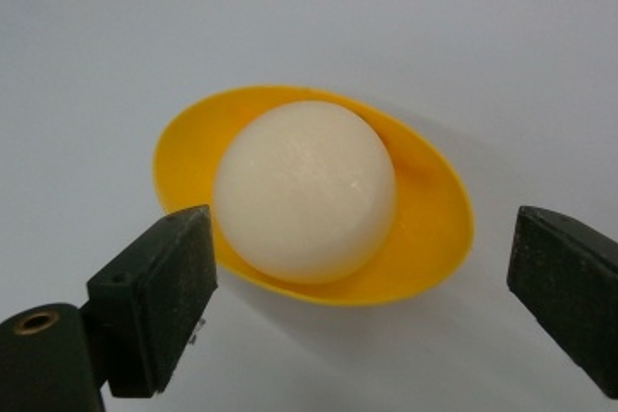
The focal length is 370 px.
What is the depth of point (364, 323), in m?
0.163
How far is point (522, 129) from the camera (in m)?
0.177
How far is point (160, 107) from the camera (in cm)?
24.2
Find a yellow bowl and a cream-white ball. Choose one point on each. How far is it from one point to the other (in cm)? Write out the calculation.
Yellow bowl: at (428, 244), depth ≈ 13.8 cm
Cream-white ball: at (304, 208), depth ≈ 12.2 cm
Difference across the image ≈ 4.6 cm
Depth difference = 13.8 - 12.2 = 1.6 cm
Distance = sqrt(difference across the image^2 + depth difference^2) = sqrt(4.6^2 + 1.6^2) = 4.9 cm
